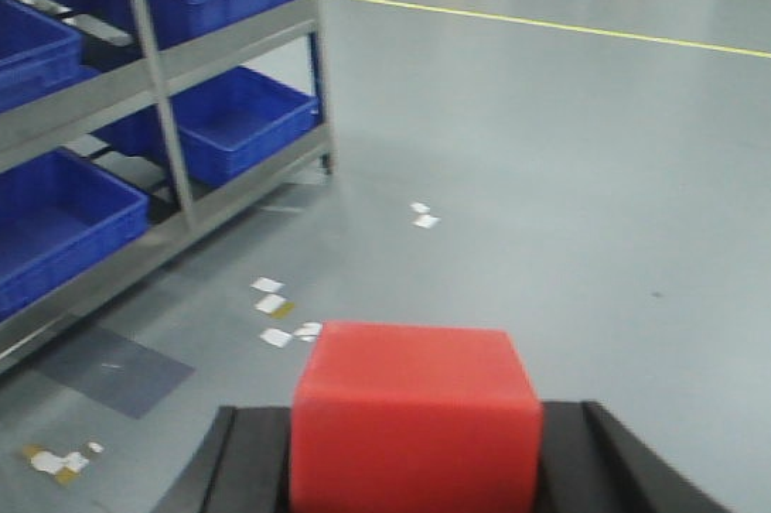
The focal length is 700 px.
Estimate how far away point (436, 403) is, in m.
0.094
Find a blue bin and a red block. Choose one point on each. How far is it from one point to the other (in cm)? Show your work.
Blue bin: pixel (44, 221), depth ≈ 169.9 cm
Red block: pixel (418, 420), depth ≈ 9.4 cm
Offset across the image ≈ 87.1 cm
Depth offset = 169.9 - 9.4 = 160.5 cm
Straight-line distance = √(offset across the image² + depth offset²) = √(87.1² + 160.5²) = 182.6 cm
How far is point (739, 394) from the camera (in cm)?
151.7
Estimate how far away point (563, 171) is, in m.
2.188
